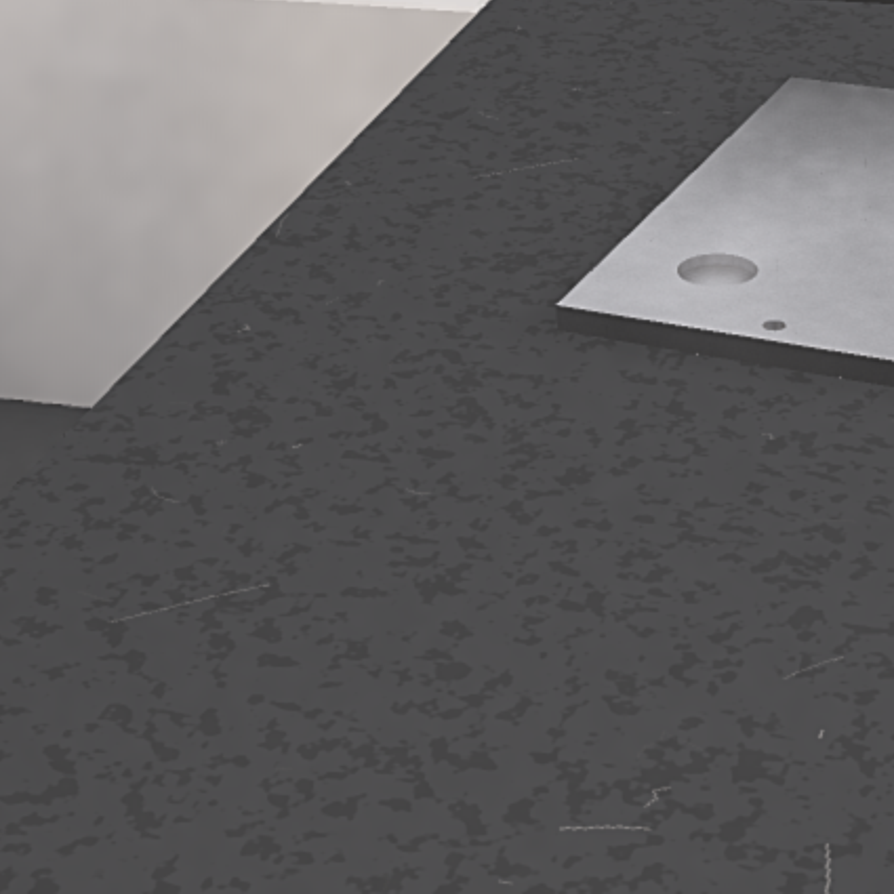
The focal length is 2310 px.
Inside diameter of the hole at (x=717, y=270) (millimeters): 25
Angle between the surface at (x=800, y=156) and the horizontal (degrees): 0
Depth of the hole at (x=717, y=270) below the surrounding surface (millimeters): 4
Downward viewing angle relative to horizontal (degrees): 29
